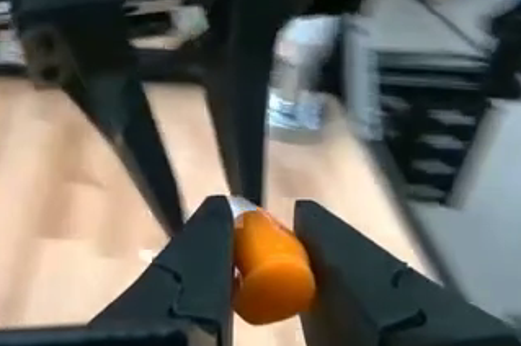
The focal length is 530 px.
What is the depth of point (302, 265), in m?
0.084
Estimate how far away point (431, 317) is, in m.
0.062
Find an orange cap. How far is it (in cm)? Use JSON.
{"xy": [265, 268], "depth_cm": 8.5}
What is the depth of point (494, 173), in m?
2.049
